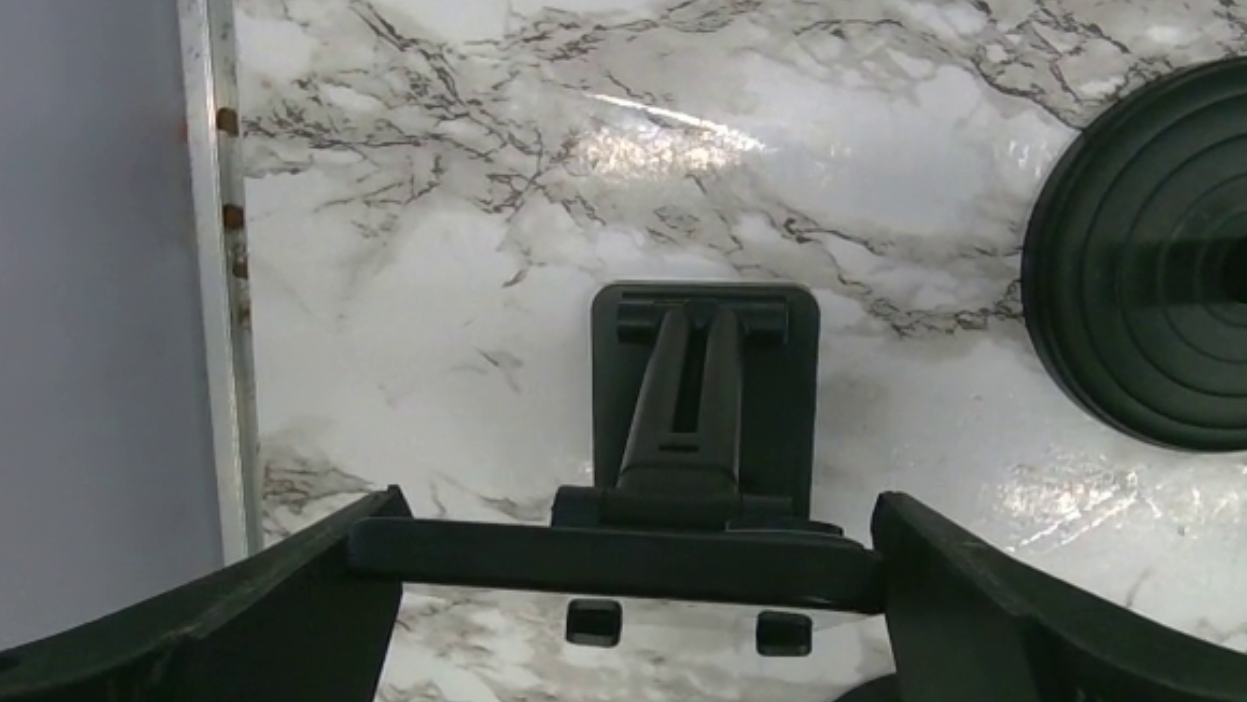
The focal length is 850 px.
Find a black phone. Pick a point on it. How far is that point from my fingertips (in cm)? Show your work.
Where the fingertips would meet: at (639, 515), depth ~ 14.9 cm
Black phone: at (625, 560), depth ~ 10.2 cm
Ahead = object depth - fingertip depth = 10.2 - 14.9 = -4.7 cm
Right of the fingertips ~ 0.0 cm
Down from the fingertips ~ 0.0 cm
Straight-line distance = sqrt(ahead**2 + right**2 + down**2) = sqrt((-4.7)**2 + 0.0**2 + 0.0**2) = 4.7 cm
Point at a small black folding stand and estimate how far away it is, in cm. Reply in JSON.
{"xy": [703, 399], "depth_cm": 20.3}
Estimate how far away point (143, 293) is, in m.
0.293
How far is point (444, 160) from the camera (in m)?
0.262
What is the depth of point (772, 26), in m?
0.243
